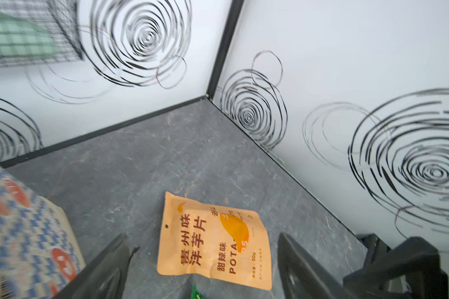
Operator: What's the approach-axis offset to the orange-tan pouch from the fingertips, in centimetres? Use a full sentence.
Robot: Along the tool axis, the orange-tan pouch sits beyond the tool tip by 20.5 centimeters.
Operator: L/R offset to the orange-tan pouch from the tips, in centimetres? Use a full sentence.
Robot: Measured left/right from the fingertips, the orange-tan pouch sits 2.5 centimeters right.
